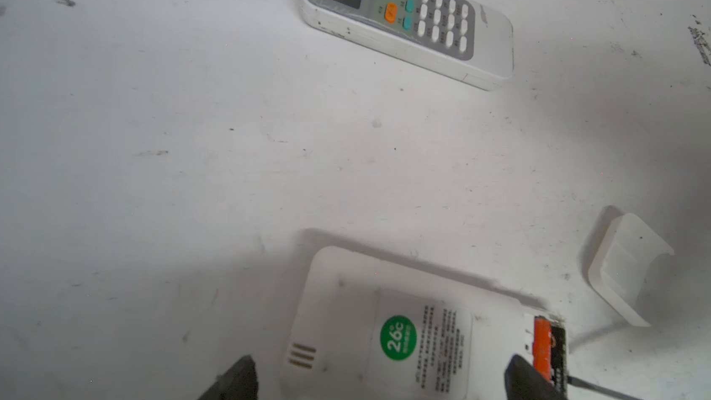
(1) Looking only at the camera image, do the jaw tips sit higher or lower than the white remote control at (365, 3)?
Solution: In the camera image, the jaw tips appear lower than the white remote control at (365, 3).
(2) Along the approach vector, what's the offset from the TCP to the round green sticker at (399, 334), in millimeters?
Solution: Estimated 18 mm.
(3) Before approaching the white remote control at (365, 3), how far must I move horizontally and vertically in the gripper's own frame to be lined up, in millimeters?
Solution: It's 5 mm to the left and 112 mm up in the gripper's frame.
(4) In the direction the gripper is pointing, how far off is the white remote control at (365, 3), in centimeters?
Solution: 13.3 cm.
